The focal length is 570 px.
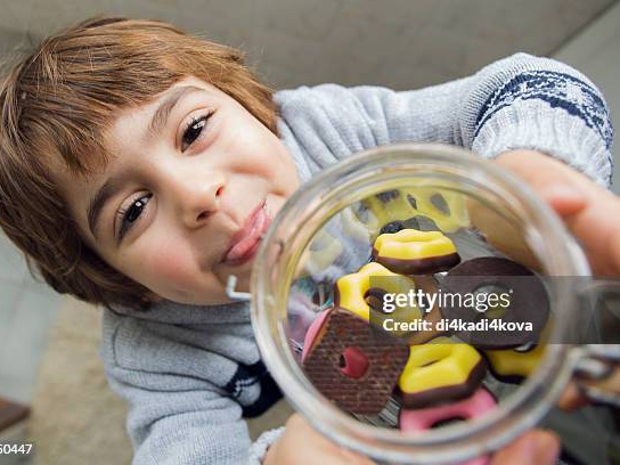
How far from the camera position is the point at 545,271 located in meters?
0.24

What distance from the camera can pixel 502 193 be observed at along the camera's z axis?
0.81 feet

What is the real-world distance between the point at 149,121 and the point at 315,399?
0.29 metres

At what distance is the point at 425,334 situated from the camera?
0.90 ft

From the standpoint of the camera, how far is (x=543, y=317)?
9.8 inches

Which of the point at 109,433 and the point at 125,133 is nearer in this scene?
the point at 125,133

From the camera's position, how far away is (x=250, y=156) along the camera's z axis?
0.45 m

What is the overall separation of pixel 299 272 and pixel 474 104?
296 mm

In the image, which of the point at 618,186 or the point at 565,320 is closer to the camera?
the point at 565,320

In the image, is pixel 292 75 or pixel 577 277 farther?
pixel 292 75

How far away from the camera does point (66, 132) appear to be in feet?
1.49

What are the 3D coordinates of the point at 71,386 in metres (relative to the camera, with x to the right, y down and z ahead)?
(-0.35, 0.23, 0.83)

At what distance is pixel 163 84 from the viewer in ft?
1.55

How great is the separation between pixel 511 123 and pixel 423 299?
194mm

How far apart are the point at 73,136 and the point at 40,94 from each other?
70 mm

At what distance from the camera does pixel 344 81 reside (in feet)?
2.57

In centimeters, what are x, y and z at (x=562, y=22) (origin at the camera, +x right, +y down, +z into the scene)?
(30, -25, 69)

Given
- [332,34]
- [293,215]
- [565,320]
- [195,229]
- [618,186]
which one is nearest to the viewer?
[565,320]

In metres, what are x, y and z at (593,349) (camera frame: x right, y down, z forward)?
(0.11, 0.04, 0.21)

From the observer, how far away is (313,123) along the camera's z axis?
24.1 inches

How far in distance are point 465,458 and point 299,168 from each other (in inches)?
16.1

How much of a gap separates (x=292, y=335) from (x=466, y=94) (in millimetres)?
339

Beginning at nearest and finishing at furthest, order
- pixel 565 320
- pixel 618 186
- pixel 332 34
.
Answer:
pixel 565 320 → pixel 618 186 → pixel 332 34
